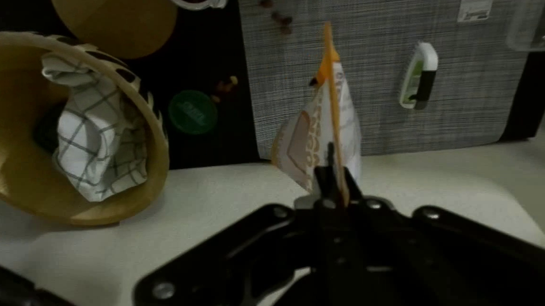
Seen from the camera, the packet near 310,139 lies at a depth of 181 mm.
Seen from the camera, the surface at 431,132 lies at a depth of 640 mm.
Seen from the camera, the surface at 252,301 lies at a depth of 109 mm.
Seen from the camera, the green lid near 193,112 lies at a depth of 614 mm.
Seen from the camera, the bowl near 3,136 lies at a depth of 529 mm.
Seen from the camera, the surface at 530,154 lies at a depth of 622 mm.
